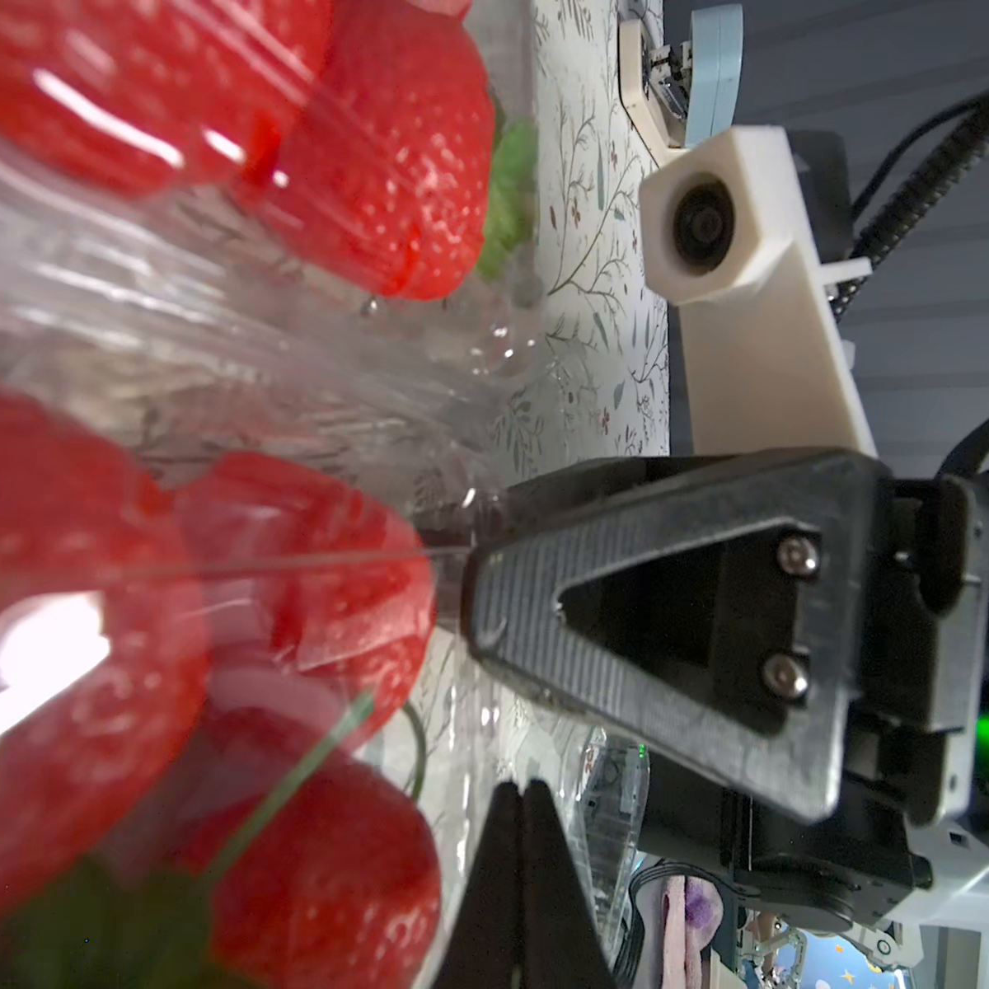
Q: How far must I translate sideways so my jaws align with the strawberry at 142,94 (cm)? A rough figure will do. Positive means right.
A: -3
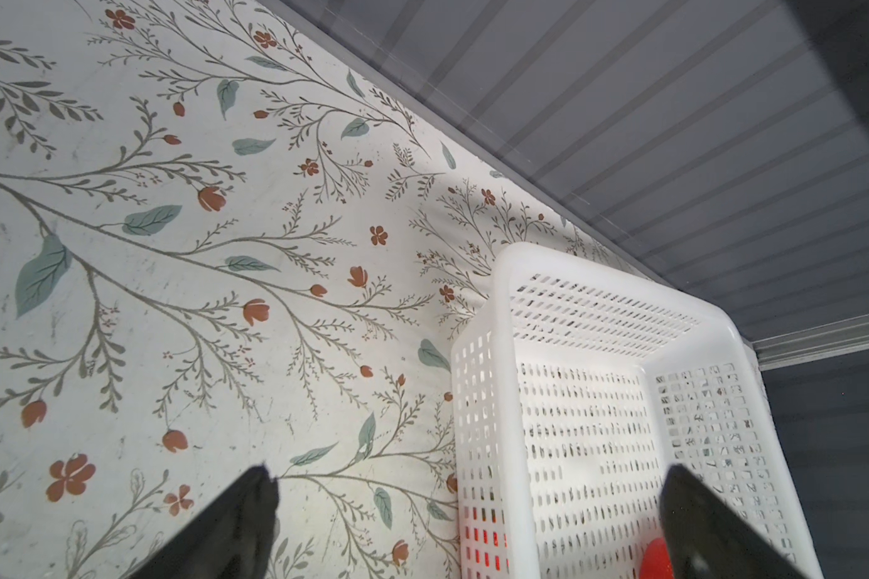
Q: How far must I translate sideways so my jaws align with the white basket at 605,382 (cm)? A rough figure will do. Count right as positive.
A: +15
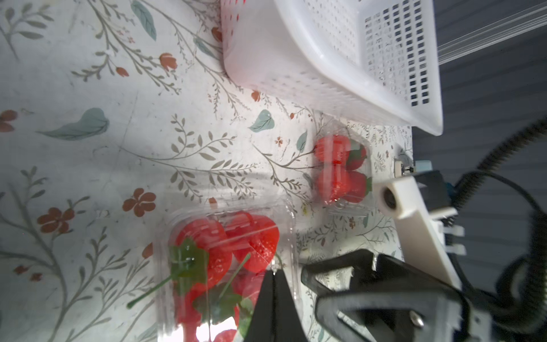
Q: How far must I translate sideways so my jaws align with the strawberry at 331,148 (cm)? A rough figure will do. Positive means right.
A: +7
